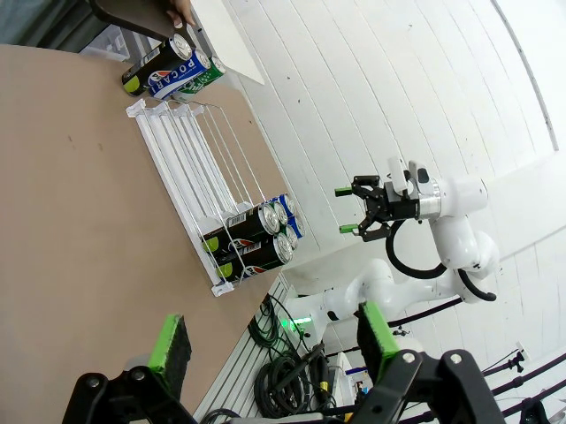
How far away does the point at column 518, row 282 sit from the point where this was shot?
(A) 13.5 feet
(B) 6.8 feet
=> B
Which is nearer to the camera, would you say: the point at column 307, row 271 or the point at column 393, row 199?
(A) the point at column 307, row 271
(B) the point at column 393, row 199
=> B
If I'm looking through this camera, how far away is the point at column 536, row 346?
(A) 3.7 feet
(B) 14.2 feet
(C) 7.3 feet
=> C
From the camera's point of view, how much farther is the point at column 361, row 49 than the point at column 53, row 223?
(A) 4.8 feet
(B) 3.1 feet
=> A
